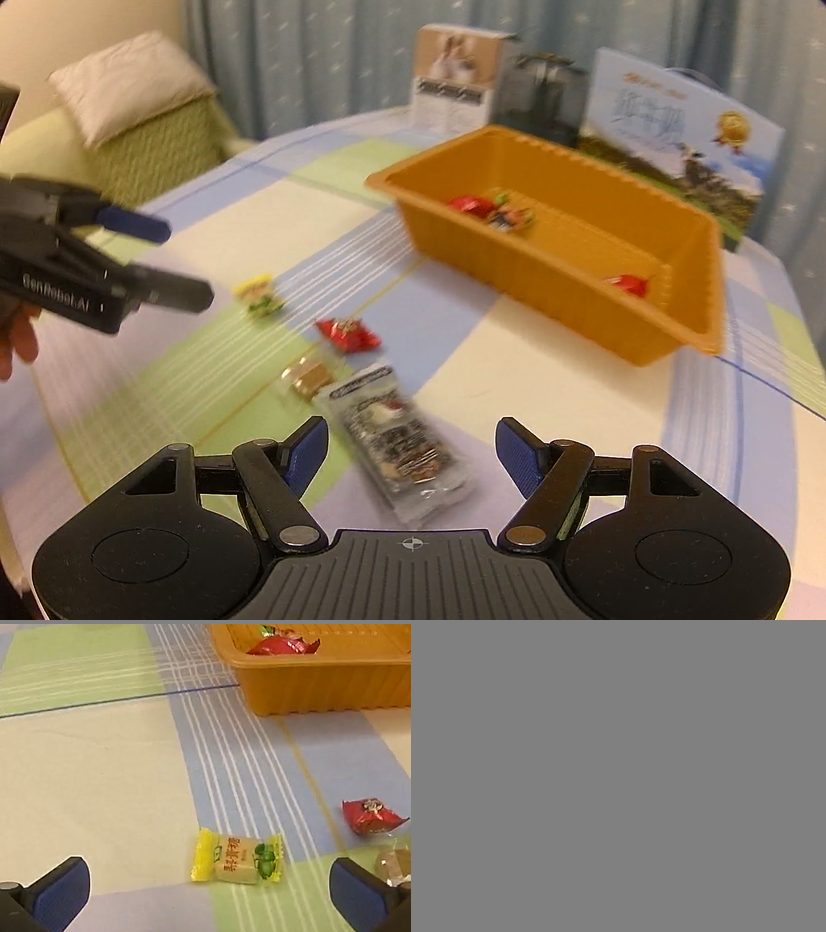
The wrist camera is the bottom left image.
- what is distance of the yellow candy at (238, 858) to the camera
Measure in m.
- approx. 0.211 m
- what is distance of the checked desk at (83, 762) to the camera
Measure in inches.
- approx. 11.0 in
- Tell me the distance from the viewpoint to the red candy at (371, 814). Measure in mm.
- approx. 222 mm
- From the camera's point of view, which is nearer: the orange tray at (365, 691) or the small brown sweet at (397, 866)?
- the small brown sweet
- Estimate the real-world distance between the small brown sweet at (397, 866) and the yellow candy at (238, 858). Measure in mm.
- approx. 84 mm
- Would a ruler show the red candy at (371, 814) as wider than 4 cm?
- no
